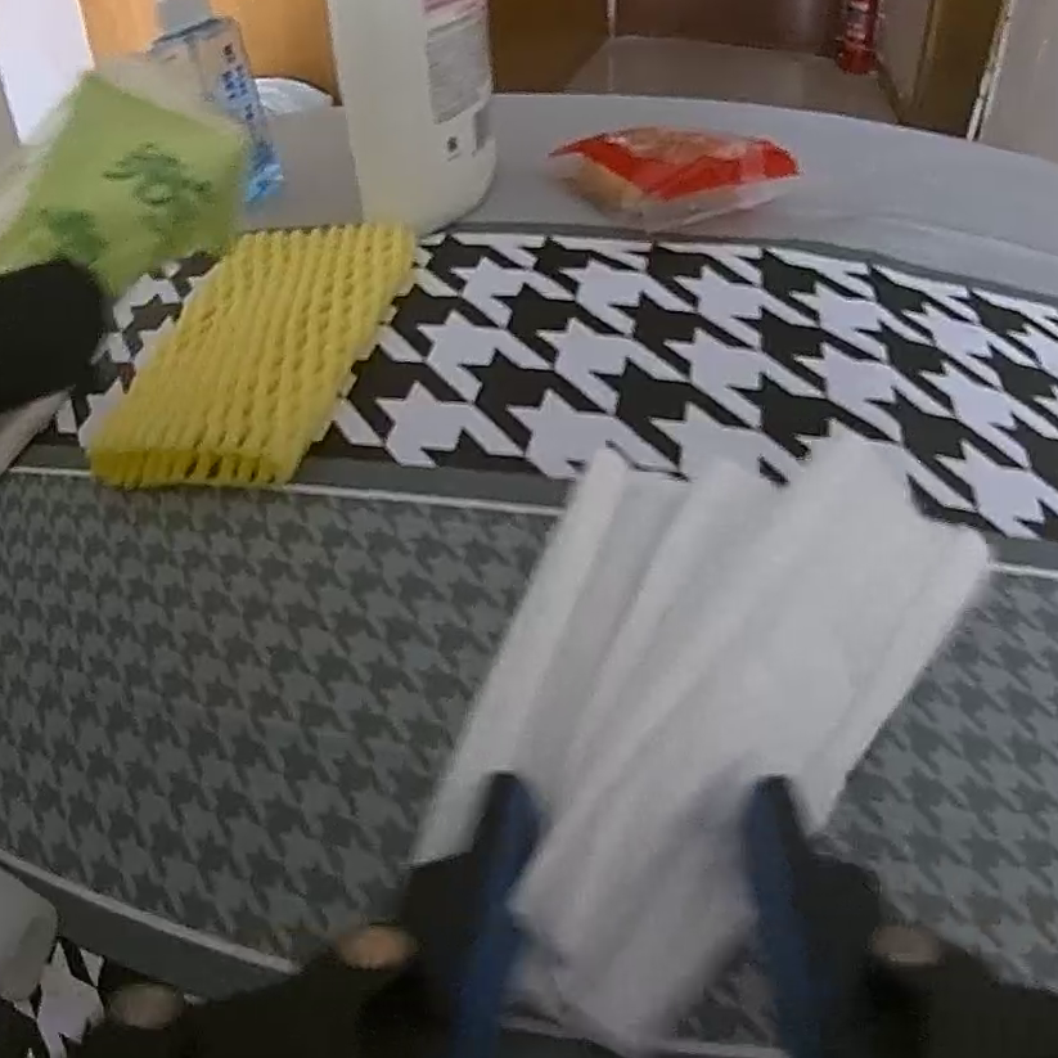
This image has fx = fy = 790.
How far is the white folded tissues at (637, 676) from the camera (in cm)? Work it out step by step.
True size ~ 7.0 cm
Endpoints: (523, 599), (833, 809)
Size in pixels = sqrt((833 - 523)**2 + (809 - 599)**2) = 374 px
Distance from the camera = focal length * true size / size in pixels = 790 * 7.0 / 374 = 14.8 cm
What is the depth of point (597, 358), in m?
0.206
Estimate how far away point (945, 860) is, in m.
0.125
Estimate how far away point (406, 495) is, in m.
0.174
